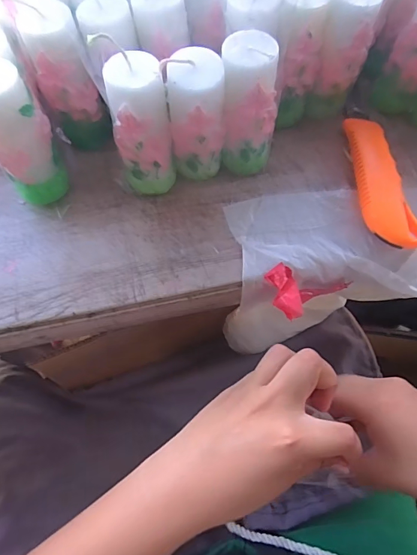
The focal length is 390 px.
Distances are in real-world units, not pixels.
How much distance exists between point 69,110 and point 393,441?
33.9cm

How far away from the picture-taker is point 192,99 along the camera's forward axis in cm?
25.3

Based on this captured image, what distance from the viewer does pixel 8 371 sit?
45.9 cm

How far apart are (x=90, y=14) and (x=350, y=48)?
0.19m

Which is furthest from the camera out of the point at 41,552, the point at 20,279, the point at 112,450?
the point at 112,450

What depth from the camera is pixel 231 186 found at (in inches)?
13.60

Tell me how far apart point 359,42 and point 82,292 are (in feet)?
0.94

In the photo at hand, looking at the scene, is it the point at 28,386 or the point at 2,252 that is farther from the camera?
the point at 28,386

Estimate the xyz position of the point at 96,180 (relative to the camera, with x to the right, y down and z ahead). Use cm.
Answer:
(-9.7, -8.4, 34.2)

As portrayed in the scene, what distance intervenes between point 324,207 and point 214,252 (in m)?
0.10

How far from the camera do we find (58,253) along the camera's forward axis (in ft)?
1.04

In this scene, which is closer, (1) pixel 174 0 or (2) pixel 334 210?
(1) pixel 174 0

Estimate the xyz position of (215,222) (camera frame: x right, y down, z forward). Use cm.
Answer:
(0.6, -4.6, 33.0)

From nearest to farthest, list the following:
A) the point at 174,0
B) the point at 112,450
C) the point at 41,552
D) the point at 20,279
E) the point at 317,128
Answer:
the point at 41,552, the point at 174,0, the point at 20,279, the point at 317,128, the point at 112,450

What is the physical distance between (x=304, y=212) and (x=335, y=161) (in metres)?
0.06

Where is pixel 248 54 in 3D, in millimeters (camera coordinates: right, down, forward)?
(26, -144, 254)

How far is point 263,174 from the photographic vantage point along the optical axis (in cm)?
35.1

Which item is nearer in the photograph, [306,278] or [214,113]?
[214,113]

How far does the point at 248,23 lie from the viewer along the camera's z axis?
10.72 inches

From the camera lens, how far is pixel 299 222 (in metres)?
0.33

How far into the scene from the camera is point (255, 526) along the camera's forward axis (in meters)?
0.41

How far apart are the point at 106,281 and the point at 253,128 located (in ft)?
0.54

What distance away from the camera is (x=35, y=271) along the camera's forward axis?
12.27 inches
